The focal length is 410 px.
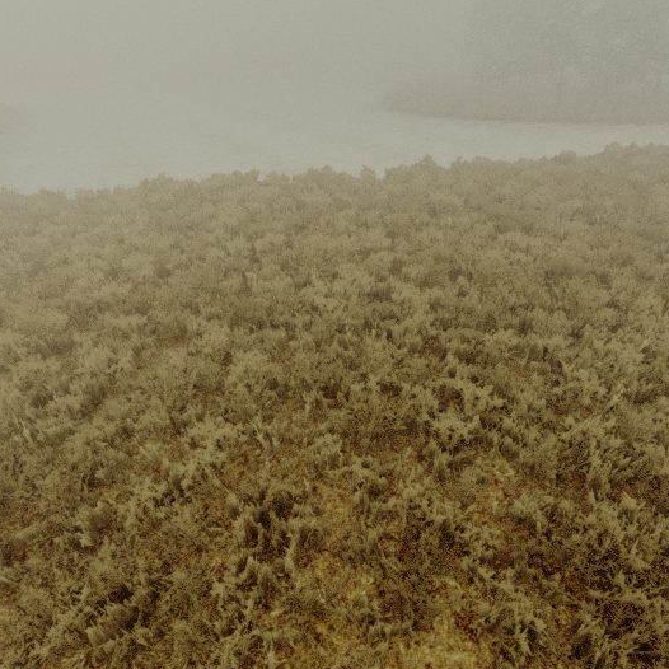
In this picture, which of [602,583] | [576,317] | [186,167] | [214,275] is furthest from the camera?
[186,167]

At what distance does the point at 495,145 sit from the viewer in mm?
21370

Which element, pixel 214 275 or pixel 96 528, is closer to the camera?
pixel 96 528

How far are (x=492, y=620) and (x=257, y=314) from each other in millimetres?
5254

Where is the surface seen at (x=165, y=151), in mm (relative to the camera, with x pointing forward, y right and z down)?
(21165, -8305, -8986)

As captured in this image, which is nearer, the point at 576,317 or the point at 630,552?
the point at 630,552

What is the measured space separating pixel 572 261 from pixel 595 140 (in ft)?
64.2

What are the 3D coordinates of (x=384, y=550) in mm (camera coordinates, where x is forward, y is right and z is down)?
(3749, 483, 2061)

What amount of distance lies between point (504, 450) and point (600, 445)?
985mm

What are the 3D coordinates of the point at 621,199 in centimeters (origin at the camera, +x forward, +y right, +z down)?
(1049, 748, -350)

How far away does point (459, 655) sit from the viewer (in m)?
3.02

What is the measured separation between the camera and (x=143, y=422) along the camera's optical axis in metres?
4.78

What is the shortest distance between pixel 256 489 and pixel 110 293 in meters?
4.91

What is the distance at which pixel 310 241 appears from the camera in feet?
27.3

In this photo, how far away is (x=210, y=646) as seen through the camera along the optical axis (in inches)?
121

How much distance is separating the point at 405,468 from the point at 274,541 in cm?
155

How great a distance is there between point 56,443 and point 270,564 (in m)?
3.11

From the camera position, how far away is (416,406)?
16.0 ft

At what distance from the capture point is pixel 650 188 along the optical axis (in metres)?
12.2

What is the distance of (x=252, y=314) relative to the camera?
6781mm

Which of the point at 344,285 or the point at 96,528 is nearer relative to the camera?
the point at 96,528

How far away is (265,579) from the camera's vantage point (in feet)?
11.2

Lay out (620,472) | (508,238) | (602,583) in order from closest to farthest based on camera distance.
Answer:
(602,583) → (620,472) → (508,238)
